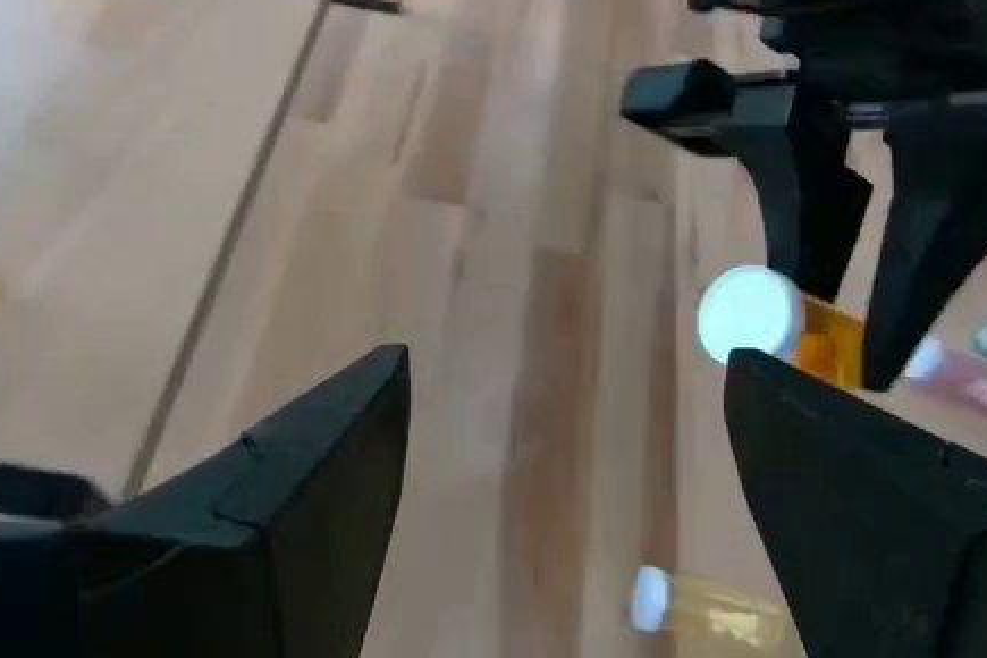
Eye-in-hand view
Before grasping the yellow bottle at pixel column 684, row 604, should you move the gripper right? yes
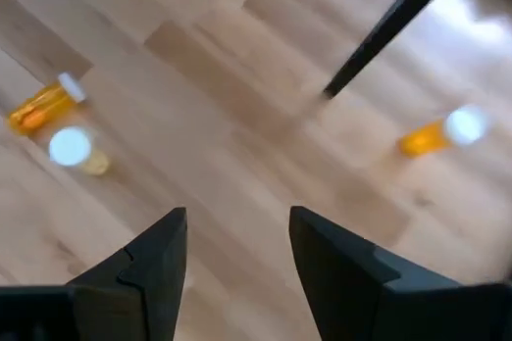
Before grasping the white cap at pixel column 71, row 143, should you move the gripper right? no
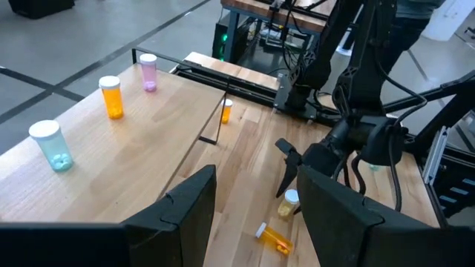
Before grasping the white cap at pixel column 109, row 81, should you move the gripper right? no
